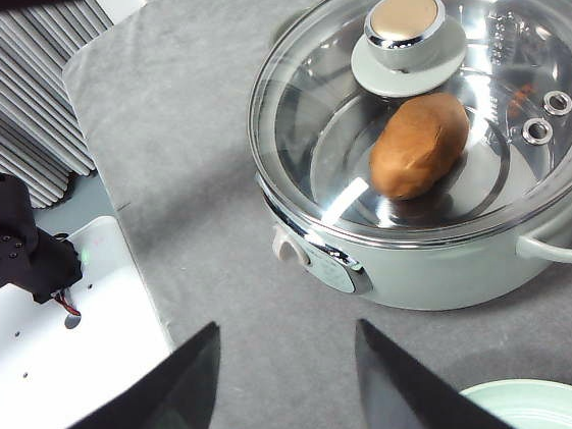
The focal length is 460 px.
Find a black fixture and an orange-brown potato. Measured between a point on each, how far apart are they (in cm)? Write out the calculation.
Black fixture: pixel (12, 247), depth ≈ 41.5 cm
Orange-brown potato: pixel (420, 144), depth ≈ 33.4 cm
Offset across the image ≈ 35.1 cm
Depth offset = 41.5 - 33.4 = 8.1 cm
Straight-line distance = √(offset across the image² + depth offset²) = √(35.1² + 8.1²) = 36.0 cm
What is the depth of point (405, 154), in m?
0.34
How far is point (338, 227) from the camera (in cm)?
29.2
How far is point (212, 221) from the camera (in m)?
0.49
